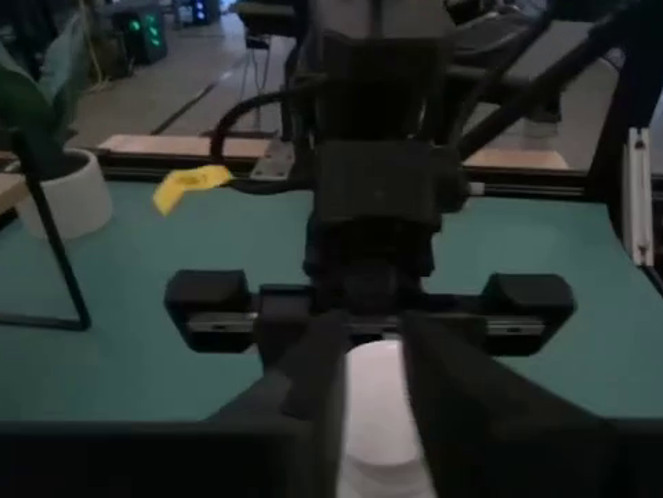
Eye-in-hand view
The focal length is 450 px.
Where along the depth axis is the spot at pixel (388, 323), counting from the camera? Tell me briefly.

Maybe 20 centimetres.

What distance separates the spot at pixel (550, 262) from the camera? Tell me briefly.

Maybe 45 centimetres.

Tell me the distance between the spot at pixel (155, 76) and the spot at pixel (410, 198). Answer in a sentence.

My estimate is 431 centimetres.

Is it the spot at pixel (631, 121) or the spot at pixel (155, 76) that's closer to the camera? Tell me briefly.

The spot at pixel (631, 121).

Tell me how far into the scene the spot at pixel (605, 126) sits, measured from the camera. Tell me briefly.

Depth: 49 centimetres.

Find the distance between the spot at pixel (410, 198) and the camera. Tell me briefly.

About 18 centimetres.

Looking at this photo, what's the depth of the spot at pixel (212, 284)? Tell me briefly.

Close to 20 centimetres.

